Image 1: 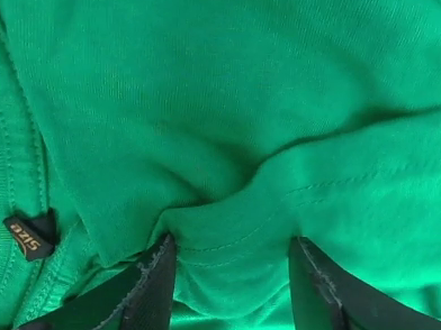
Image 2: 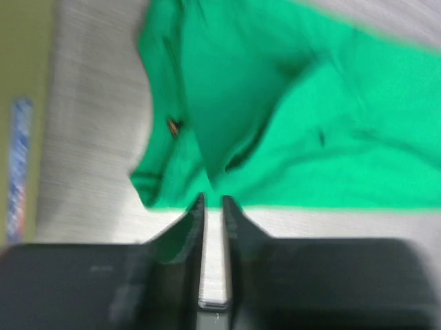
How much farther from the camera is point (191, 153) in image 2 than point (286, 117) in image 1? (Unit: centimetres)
12.8
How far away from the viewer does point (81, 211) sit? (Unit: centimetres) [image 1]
13.9
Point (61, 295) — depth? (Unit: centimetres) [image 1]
15.4
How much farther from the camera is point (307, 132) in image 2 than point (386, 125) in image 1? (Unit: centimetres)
15.2
